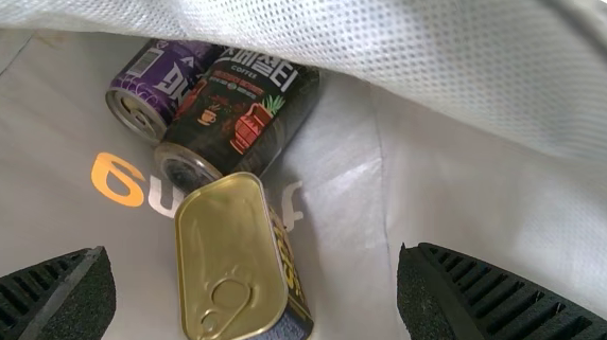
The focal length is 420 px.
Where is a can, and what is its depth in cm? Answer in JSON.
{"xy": [163, 71], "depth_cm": 27.2}
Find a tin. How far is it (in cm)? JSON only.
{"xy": [224, 262], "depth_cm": 21.7}
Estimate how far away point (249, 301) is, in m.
0.208
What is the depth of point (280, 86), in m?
0.269
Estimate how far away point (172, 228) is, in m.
0.274
